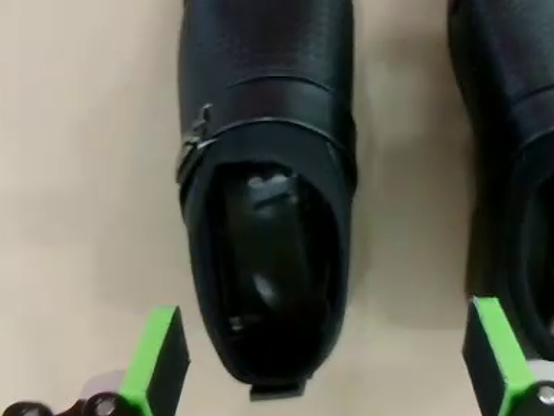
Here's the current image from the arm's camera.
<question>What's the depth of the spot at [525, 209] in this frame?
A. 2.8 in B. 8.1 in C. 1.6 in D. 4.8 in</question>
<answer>B</answer>
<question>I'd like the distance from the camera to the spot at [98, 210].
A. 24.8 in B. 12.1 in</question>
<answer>B</answer>
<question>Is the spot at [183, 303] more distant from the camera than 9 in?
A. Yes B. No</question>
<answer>A</answer>
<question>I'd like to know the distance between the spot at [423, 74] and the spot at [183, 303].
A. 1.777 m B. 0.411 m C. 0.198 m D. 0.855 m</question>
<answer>C</answer>
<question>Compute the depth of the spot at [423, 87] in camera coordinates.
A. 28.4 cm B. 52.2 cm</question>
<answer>A</answer>
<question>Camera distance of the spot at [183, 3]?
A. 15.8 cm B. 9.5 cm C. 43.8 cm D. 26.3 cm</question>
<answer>D</answer>
